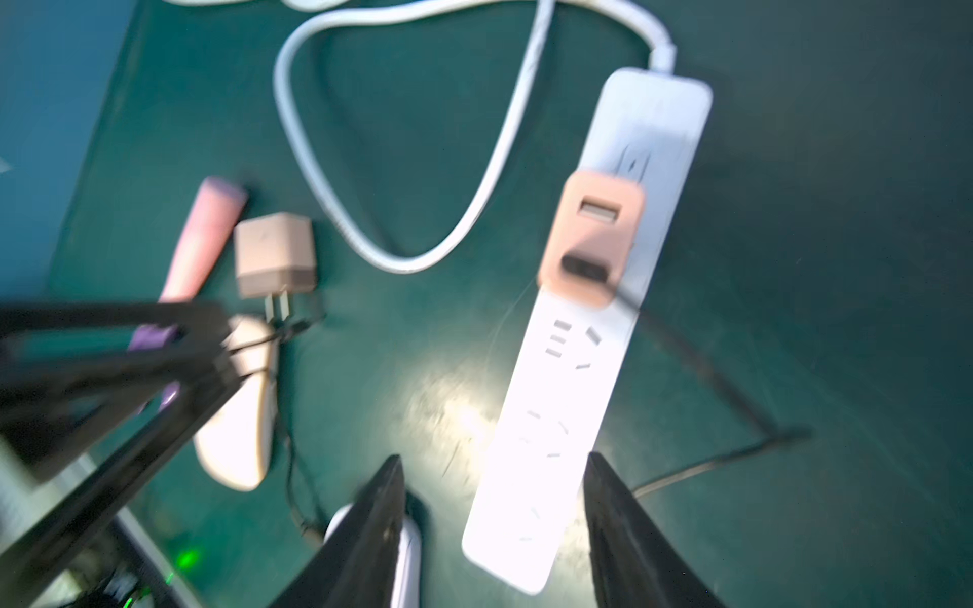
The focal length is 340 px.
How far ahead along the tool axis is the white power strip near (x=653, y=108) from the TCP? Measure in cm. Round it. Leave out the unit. 10
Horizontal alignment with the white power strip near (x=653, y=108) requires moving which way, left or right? right
